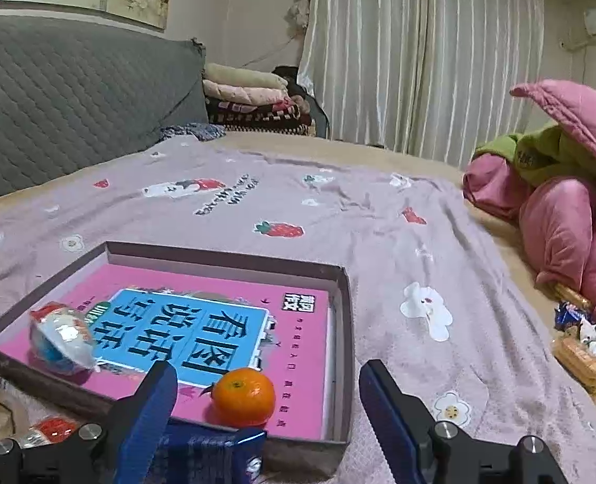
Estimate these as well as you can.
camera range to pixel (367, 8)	220.9 centimeters
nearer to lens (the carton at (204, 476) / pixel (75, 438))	pixel (75, 438)
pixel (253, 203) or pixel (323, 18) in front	pixel (253, 203)
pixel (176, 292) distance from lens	32.6 centimeters
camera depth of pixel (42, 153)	71.8 centimeters
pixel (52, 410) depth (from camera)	15.9 centimeters
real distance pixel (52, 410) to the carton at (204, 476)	13.8 centimeters
